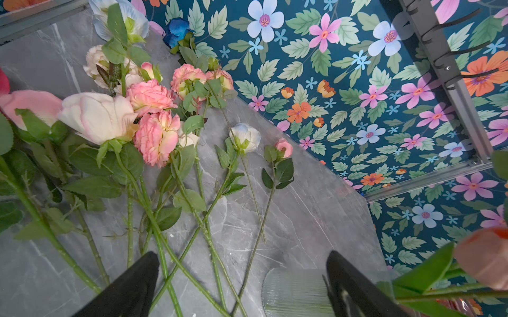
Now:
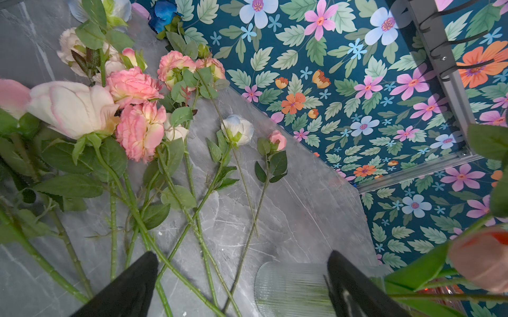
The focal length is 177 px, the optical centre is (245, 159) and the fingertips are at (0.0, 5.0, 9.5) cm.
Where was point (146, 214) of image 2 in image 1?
[160, 216]
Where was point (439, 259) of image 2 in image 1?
[445, 258]
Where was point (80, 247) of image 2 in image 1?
[99, 245]
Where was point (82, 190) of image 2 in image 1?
[104, 191]
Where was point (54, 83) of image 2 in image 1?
[84, 94]
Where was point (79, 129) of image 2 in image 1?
[102, 135]
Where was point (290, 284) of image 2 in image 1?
[296, 290]
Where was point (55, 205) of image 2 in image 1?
[80, 204]
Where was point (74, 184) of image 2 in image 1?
[97, 185]
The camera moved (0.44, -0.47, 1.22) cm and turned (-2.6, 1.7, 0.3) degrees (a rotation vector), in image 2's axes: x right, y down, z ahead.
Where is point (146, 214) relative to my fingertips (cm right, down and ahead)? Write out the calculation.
In image 1: (160, 216)
Lens distortion: small
Corrected for the turn = (160, 216) rotated by (2.6, -1.7, -0.3) degrees = (155, 208)
Parallax in x = 155 - 146 = 9 px, too small to triangulate
Depth by eye ~ 24.4 cm
Right of the camera ~ -13.6 cm
Down from the camera ~ 7.0 cm
From the fingertips = (right, down, depth) - fingertips = (-13.6, 7.0, 24.4) - (0.0, 5.0, 9.5) = (-13.6, 2.0, 14.9) cm
Between the fingers? no
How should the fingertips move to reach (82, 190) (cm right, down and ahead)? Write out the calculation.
In image 1: (104, 191)
Lens distortion: small
Corrected for the turn = (104, 191) rotated by (2.6, -1.7, -0.3) degrees = (96, 184)
Parallax in x = 96 - 82 = 14 px
Pixels from centre = 96 - 245 = -149 px
Depth = (focal length * move right - pixels from centre * move ahead) / parallax = (177 * 0.44 - (-149) * 1.22) / 14 = (77.88 - (-181.78)) / 14 = 259.66 / 14 = 18.5 cm
Right of the camera ~ -17.0 cm
Down from the camera ~ 3.1 cm
From the fingertips = (right, down, depth) - fingertips = (-17.0, 3.1, 18.5) - (0.0, 5.0, 9.5) = (-17.0, -1.9, 9.0) cm
Between the fingers? no
